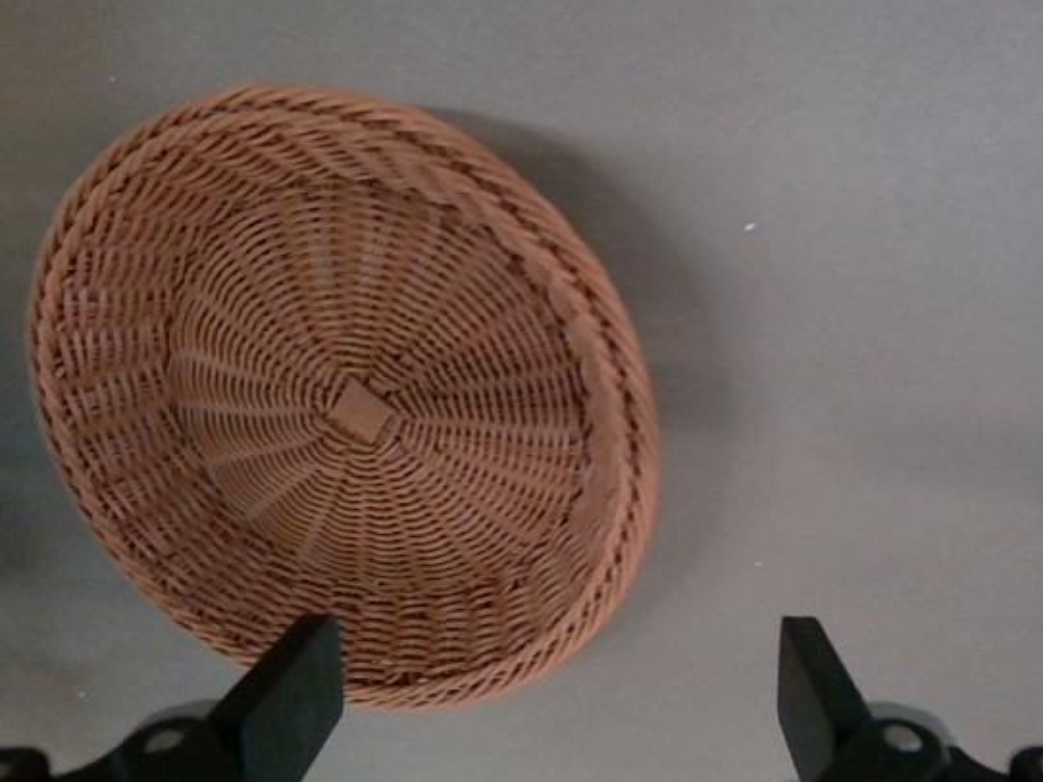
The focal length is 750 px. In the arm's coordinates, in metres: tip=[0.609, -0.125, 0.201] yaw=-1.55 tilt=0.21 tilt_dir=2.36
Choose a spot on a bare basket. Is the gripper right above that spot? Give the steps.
Bare basket: at (339, 426)
Spot straight below the gripper: (642, 409)
Error right in the picture ≈ -0.156 m
Error up in the picture ≈ -0.030 m
Picture right, in the arm's axes = (cos(yaw), sin(yaw)) = (cos(-1.55), sin(-1.55)) = (0.021, -1.000)
Picture up, in the arm's axes = (-sin(yaw), cos(yaw)) = (1.000, 0.021)
Move = error right × picture right + error up × picture up = -0.156 × (0.021, -1.000) + (-0.030) × (1.000, 0.021) = (-0.033, 0.155) m
New position = tip + move = (0.609, -0.125) + (-0.033, 0.155) = (0.576, 0.030) m
Distance to move = √((-0.033)² + 0.155²) = 0.158 m
Lined up (within 0.02 m)? 0.158 ≥ 0.02, so no
